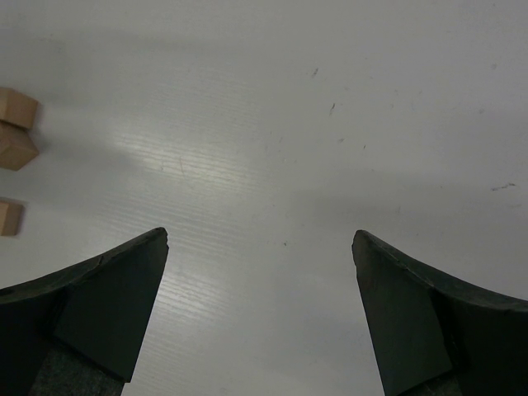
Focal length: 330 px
Determine whether the plain light-tan wooden cube at pixel (10,210) is within 700 millimetres of the end-effector fingertips. (Y/N) Answer: Y
